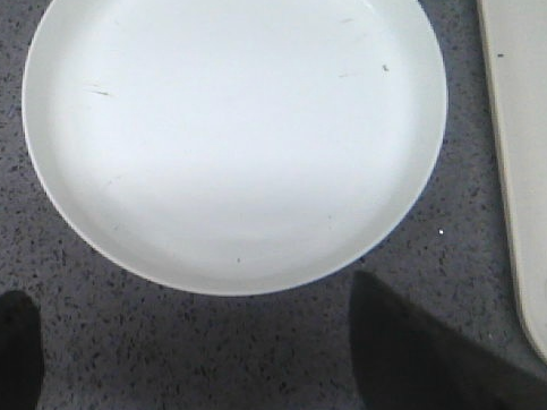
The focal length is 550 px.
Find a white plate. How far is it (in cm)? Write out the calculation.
Pixel: (234, 108)
Opposite edges: (24, 122), (444, 122)
Size in the image = 444 − 24 = 420 px
True size ≈ 17.9 cm
Depth = focal length × true size ÷ size in the image = 550 × 17.9 ÷ 420 = 23.4 cm
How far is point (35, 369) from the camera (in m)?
0.104
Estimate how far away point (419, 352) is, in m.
0.088
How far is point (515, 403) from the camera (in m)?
0.069
